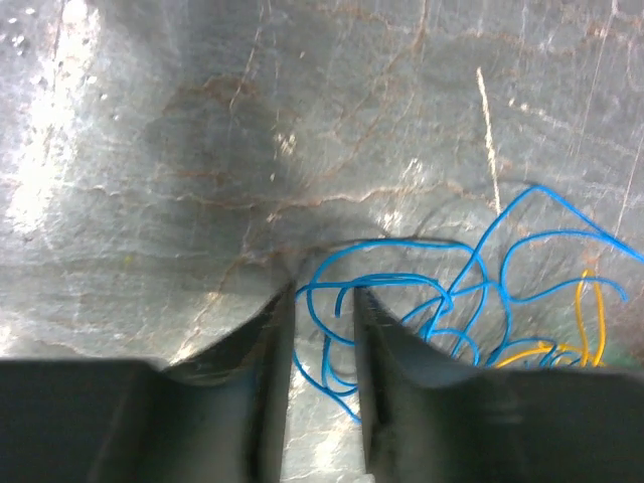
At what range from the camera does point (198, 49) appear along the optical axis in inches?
4.08

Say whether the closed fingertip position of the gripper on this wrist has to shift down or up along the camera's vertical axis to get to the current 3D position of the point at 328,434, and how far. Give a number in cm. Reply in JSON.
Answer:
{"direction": "down", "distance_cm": 7.9}

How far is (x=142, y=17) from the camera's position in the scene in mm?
96

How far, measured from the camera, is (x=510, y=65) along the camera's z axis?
0.452 feet

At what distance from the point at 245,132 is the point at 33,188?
0.194 ft

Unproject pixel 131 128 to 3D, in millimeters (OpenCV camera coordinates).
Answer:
(-54, -31, 107)

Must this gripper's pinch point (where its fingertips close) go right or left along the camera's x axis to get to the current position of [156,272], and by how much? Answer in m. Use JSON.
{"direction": "left", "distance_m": 0.054}

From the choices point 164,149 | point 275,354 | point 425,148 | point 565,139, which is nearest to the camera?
point 275,354

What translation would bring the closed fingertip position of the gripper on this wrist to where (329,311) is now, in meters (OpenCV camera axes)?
(0.003, 0.009, 0.014)

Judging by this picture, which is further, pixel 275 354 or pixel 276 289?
pixel 276 289

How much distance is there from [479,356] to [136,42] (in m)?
0.21

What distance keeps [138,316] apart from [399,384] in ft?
0.35

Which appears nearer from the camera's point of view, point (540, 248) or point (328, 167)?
point (328, 167)

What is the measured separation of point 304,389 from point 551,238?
138 millimetres

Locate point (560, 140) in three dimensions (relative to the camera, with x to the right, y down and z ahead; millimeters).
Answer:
(96, -42, 162)

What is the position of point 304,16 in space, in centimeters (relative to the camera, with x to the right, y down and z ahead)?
(-0.7, -6.3, 10.9)

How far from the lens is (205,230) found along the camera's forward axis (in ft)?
0.42

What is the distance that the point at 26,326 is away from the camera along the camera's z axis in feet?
0.40

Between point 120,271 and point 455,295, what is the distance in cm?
14.0

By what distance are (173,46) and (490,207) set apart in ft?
0.43

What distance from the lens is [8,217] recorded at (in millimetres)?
107

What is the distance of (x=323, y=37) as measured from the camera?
0.11 m

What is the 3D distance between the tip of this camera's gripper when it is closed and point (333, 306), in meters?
0.01

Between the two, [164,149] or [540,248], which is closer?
[164,149]

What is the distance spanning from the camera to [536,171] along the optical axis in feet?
0.54

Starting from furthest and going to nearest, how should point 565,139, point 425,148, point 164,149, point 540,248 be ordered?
point 540,248, point 565,139, point 425,148, point 164,149

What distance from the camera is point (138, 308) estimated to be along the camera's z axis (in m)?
0.13
